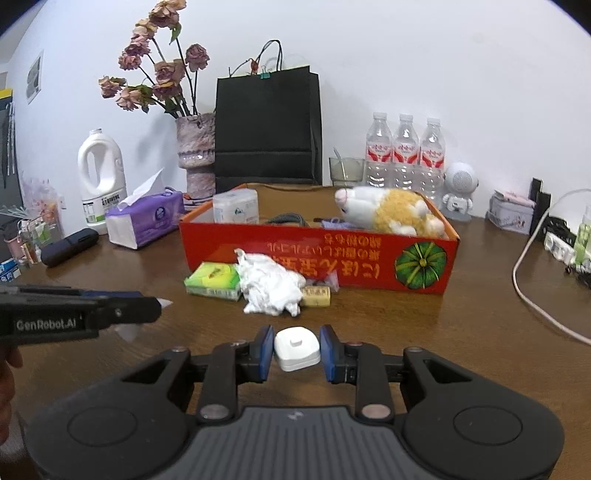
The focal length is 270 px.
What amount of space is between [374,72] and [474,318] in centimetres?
59.4

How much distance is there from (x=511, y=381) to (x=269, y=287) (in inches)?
9.71

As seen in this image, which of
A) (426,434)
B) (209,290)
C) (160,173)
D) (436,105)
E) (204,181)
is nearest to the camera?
(426,434)

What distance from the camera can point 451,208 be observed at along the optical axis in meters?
0.566

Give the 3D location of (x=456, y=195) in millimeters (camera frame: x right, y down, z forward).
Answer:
(372, -163, 549)

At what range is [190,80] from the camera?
1.728 ft

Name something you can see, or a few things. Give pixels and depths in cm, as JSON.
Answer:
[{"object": "small white plug-like block", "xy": [296, 349], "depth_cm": 11.8}, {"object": "crumpled white tissue", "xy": [270, 286], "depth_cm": 26.7}, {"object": "small yellow packet", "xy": [316, 296], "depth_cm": 27.6}, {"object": "green tissue pack", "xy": [212, 279], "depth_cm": 29.3}, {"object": "red cardboard box", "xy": [318, 255], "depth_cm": 29.6}]

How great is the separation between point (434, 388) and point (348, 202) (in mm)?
280

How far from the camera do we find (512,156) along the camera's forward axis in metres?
0.488

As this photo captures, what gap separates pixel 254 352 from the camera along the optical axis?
0.330 feet

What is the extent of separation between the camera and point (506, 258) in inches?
14.71

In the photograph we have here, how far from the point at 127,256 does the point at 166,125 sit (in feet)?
2.038

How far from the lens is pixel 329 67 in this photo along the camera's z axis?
553 mm

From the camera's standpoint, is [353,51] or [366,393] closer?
[366,393]

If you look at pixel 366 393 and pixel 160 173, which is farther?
pixel 160 173

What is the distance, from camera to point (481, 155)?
20.60 inches

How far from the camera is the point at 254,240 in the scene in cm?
30.3

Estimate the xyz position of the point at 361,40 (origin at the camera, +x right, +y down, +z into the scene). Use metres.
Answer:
(0.157, -0.553, 0.491)
